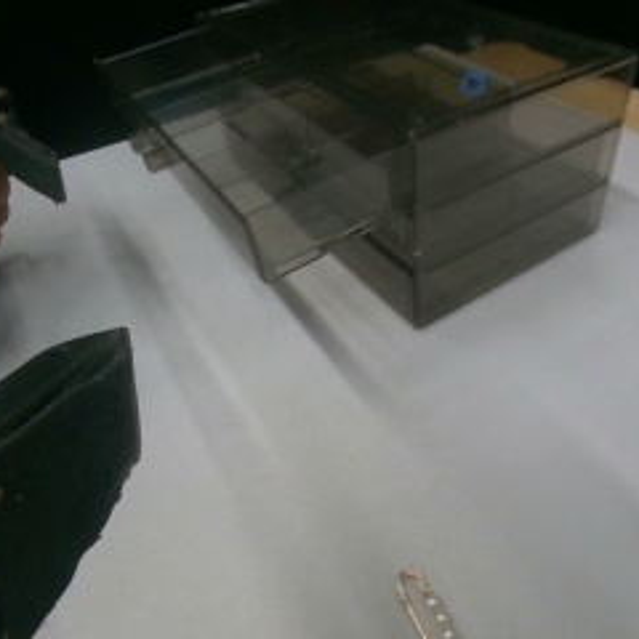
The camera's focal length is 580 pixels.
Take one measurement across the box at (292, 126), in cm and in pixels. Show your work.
Physical size ≈ 28.6 cm
Edge pixels: (106, 80), (599, 204)
Size in the image = sqrt((599 - 106)^2 + (204 - 80)^2) = 508 px
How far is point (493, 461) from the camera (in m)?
0.238
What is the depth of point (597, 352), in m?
0.274
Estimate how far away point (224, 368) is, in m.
0.288
